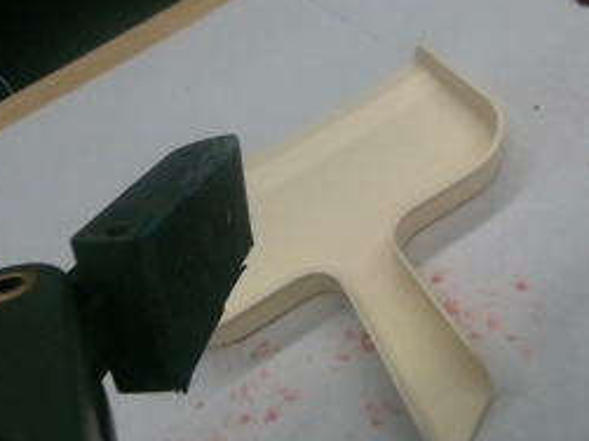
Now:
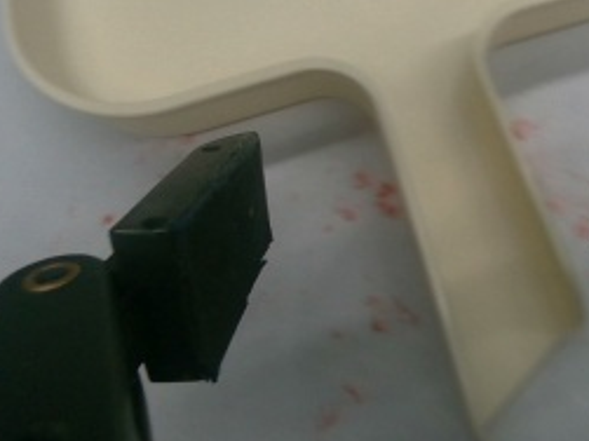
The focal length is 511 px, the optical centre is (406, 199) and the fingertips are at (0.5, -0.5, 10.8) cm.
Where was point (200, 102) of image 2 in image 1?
[244, 313]
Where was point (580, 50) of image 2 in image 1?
[465, 220]
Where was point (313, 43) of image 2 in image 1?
[305, 264]
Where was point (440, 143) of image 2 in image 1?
[390, 298]
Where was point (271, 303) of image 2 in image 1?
[305, 426]
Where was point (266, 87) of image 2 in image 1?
[281, 295]
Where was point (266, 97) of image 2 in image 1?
[282, 301]
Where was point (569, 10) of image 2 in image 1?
[448, 199]
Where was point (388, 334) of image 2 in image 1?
[383, 425]
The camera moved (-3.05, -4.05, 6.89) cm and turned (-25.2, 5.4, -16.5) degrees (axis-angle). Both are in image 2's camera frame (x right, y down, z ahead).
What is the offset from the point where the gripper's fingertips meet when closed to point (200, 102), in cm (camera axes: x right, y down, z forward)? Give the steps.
Same point in image 1: (244, 313)
Lens distortion: small
Without the rotation = (244, 313) rotated by (25.2, -5.4, 16.5) degrees = (191, 26)
Shift in y = 26 - 102 = -76 px
Pixels from centre = 26 - 199 = -173 px
Depth = (focal length · move down - pixels from centre · move ahead) / shift = (511 · (-4.05) - (-173) · 6.89) / (-76) = (-2069.55 - (-1191.97)) / (-76) = -877.58 / (-76) = 11.5 cm
Right of the camera = (x - centre x) · depth / focal length = (200 - 406) · 11.5 / 511 = -4.6 cm
Down from the camera = (y - centre y) · depth / focal length = (102 - 199) · 11.5 / 511 = -2.2 cm
From the fingertips = (right, down, depth) - fingertips = (-4.6, -2.2, 11.5) - (0.5, -0.5, 10.8) = (-5.1, -1.7, 0.7) cm
Is that point where the fingertips would close? no
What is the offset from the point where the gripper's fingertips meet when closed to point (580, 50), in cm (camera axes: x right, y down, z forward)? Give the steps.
Same point in image 1: (465, 220)
Lens distortion: small
Without the rotation = (465, 220) rotated by (25.2, -5.4, 16.5) degrees = (444, -2)
Shift in x = 444 - 580 = -136 px
Pixels from centre = 444 - 406 = 38 px
Depth = (focal length · move right - pixels from centre · move ahead) / shift = (511 · (-3.05) - 38 · 6.89) / (-136) = (-1558.55 - 261.82) / (-136) = -1820.37 / (-136) = 13.4 cm
Right of the camera = (x - centre x) · depth / focal length = (580 - 406) · 13.4 / 511 = 4.6 cm
Down from the camera = (y - centre y) · depth / focal length = (50 - 199) · 13.4 / 511 = -3.9 cm
From the fingertips = (right, down, depth) - fingertips = (4.6, -3.9, 13.4) - (0.5, -0.5, 10.8) = (4.1, -3.4, 2.6) cm
Is that point where the fingertips would close? no
